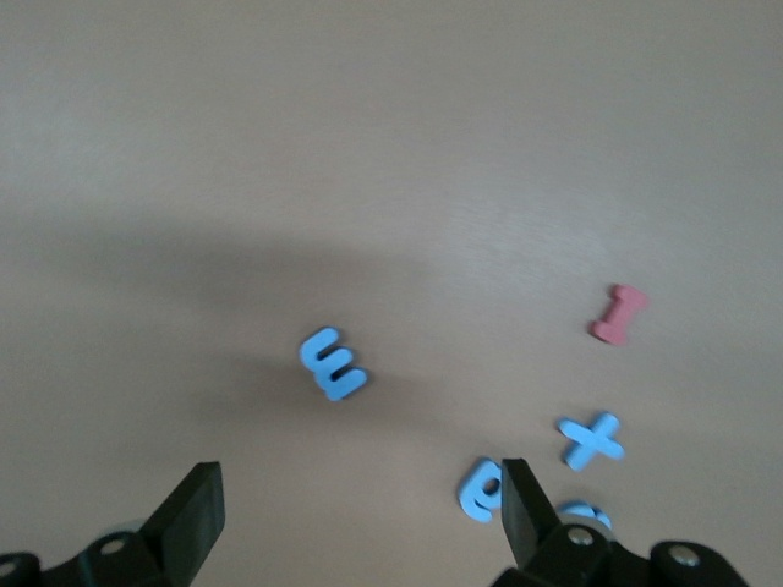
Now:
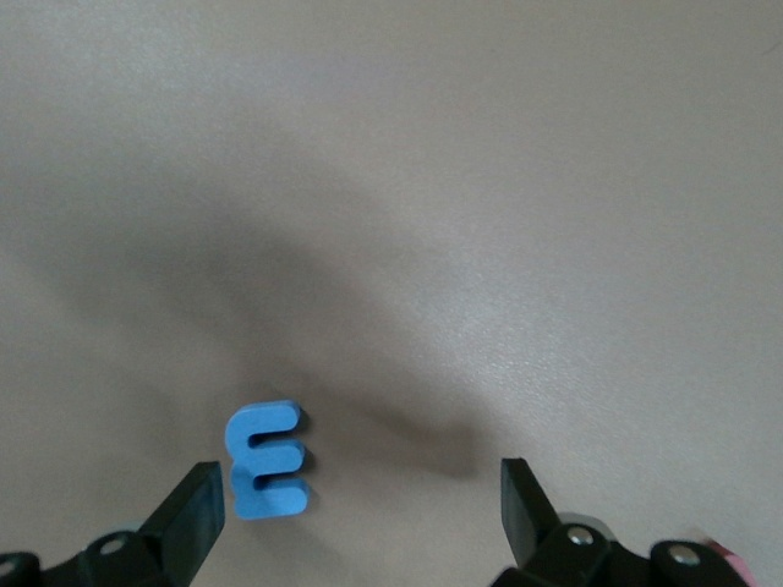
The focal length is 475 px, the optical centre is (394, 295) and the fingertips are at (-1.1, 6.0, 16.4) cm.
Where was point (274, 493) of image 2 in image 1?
[345, 378]
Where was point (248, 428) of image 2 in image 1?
[313, 349]
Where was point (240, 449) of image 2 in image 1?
[313, 363]
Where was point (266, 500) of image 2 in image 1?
[342, 384]
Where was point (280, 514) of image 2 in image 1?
[353, 387]
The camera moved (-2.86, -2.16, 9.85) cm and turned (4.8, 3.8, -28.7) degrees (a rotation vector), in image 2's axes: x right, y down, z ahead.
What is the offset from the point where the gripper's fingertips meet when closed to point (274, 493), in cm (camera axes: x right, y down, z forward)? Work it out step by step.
Same point in image 1: (345, 378)
Lens distortion: small
With the camera's turn undone = (345, 378) rotated by (-4.8, -3.8, 28.7) degrees = (268, 376)
Disparity in y = 376 - 493 = -117 px
Pixels from centre = 376 - 295 = 81 px
Depth = (focal length × move down - pixels from centre × move ahead) / disparity = (475 × (-2.16) - 81 × 9.85) / (-117) = (-1026 - 797.85) / (-117) = -1823.85 / (-117) = 15.6 cm
Right of the camera = (x - centre x) × depth / focal length = (274 - 394) × 15.6 / 475 = -3.9 cm
Down from the camera = (y - centre y) × depth / focal length = (493 - 295) × 15.6 / 475 = 6.5 cm
Offset = (right, down, depth) - fingertips = (-3.9, 6.5, 15.6) - (-1.1, 6.0, 16.4) = (-2.8, 0.5, -0.8) cm
Between the fingers? maybe
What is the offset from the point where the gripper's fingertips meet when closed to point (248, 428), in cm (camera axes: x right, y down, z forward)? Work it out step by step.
Same point in image 1: (313, 349)
Lens distortion: small
With the camera's turn undone = (313, 349) rotated by (-4.8, -3.8, 28.7) degrees = (254, 334)
Disparity in y = 334 - 428 = -94 px
Pixels from centre = 334 - 295 = 39 px
Depth = (focal length × move down - pixels from centre × move ahead) / disparity = (475 × (-2.16) - 39 × 9.85) / (-94) = (-1026 - 384.15) / (-94) = -1410.15 / (-94) = 15.0 cm
Right of the camera = (x - centre x) × depth / focal length = (248 - 394) × 15.0 / 475 = -4.6 cm
Down from the camera = (y - centre y) × depth / focal length = (428 - 295) × 15.0 / 475 = 4.2 cm
Offset = (right, down, depth) - fingertips = (-4.6, 4.2, 15.0) - (-1.1, 6.0, 16.4) = (-3.5, -1.8, -1.4) cm
Between the fingers? no
